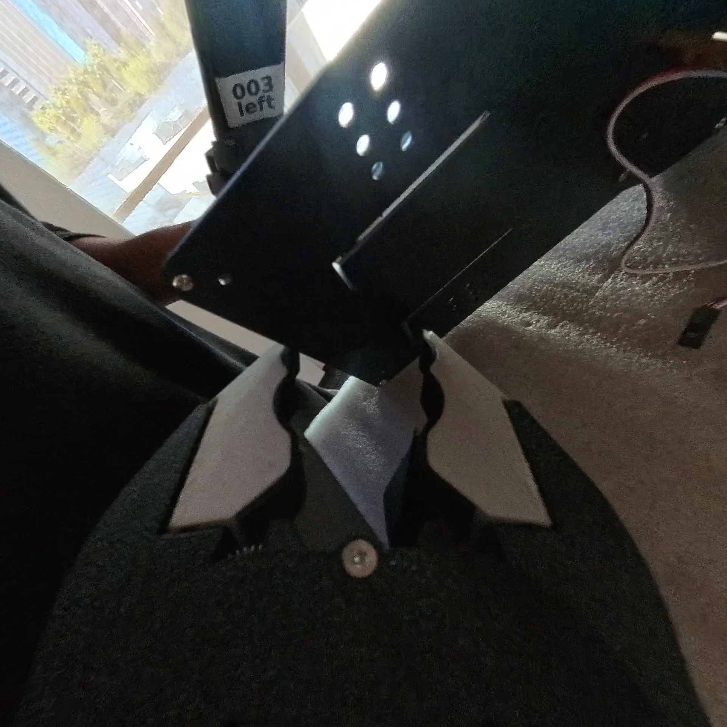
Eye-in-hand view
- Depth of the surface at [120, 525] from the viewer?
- It's 6 centimeters away.
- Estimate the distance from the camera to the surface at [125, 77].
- Depth: 109 centimeters.
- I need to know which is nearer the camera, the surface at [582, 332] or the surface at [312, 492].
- the surface at [582, 332]
